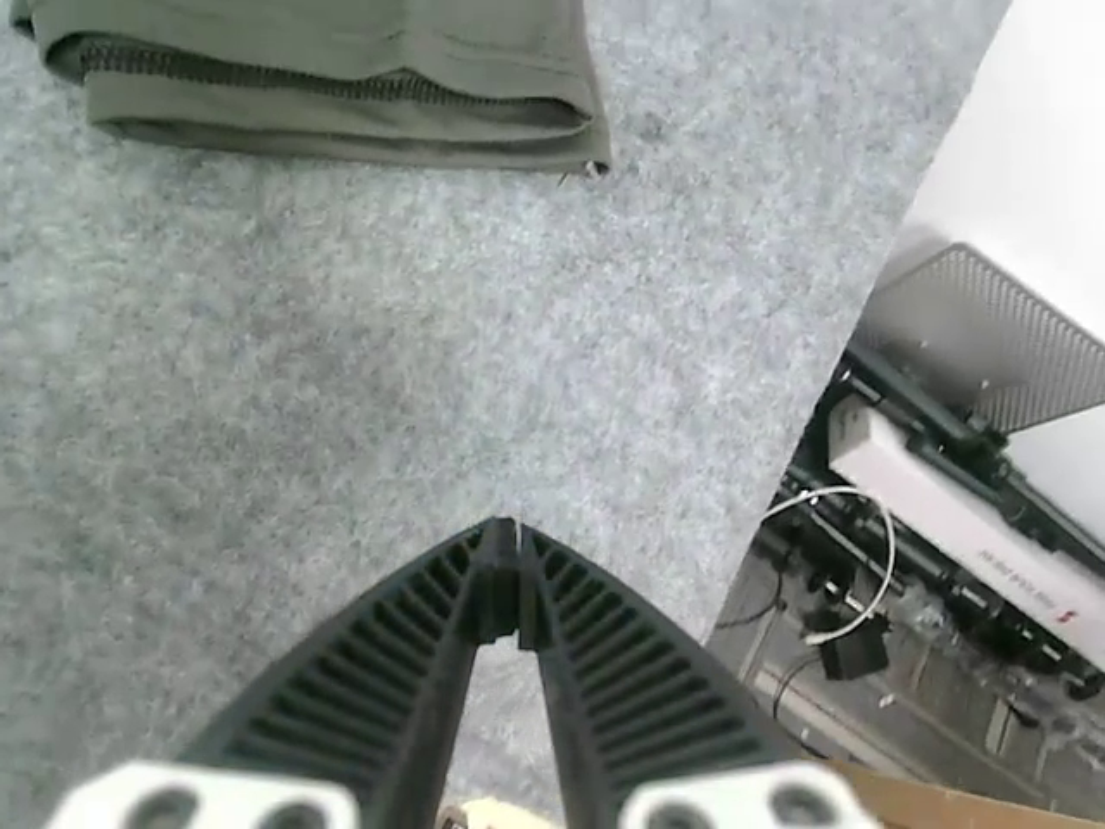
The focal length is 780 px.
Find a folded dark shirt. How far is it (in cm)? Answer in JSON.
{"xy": [330, 71], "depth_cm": 20.7}
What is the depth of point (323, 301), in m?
0.216
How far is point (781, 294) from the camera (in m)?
0.259
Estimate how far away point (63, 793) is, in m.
0.172
